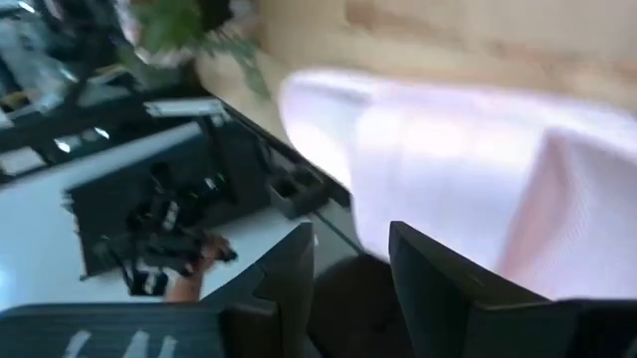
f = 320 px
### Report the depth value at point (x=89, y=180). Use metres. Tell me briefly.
Its depth is about 3.07 m.

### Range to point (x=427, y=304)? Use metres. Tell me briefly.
Roughly 0.08 m.

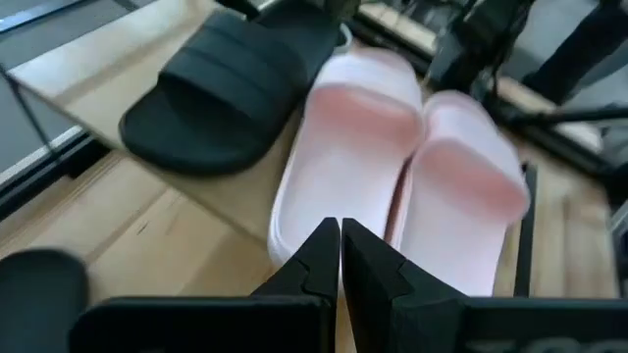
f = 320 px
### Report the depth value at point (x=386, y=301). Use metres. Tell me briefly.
Its depth is about 0.06 m.

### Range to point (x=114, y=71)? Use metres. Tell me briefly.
Roughly 0.26 m.

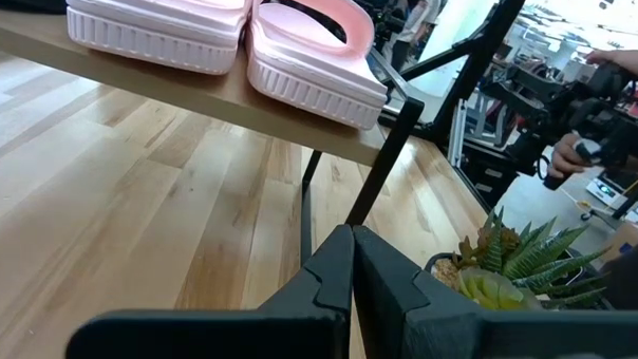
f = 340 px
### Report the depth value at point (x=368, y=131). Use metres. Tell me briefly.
Its depth is about 0.20 m.

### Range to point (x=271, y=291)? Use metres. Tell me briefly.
Roughly 0.27 m.

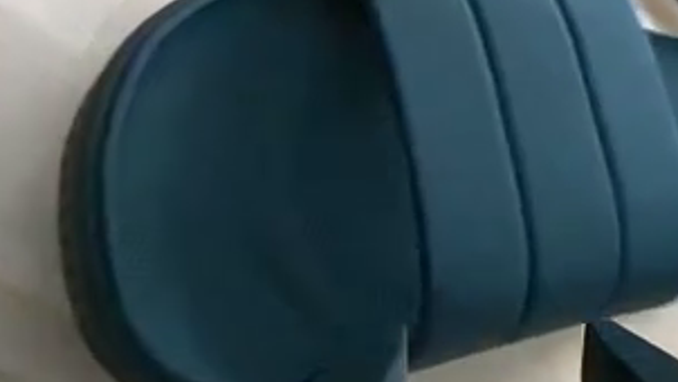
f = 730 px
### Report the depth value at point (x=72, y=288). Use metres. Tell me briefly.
Its depth is about 0.13 m.

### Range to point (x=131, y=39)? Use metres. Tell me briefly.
Roughly 0.15 m.

